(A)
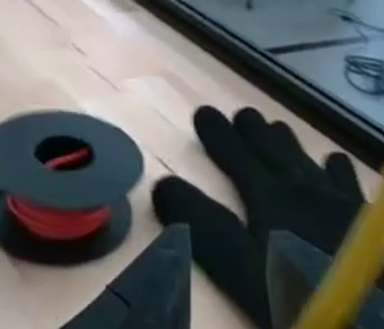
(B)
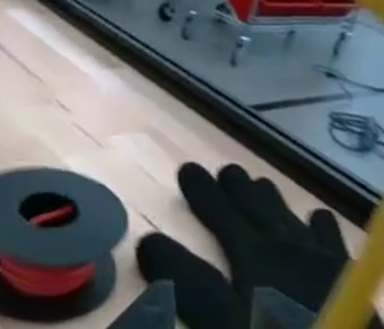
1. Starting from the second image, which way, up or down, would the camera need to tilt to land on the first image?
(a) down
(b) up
(a)
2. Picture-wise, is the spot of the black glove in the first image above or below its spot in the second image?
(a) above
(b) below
(a)
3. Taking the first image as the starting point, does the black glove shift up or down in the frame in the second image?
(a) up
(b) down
(b)
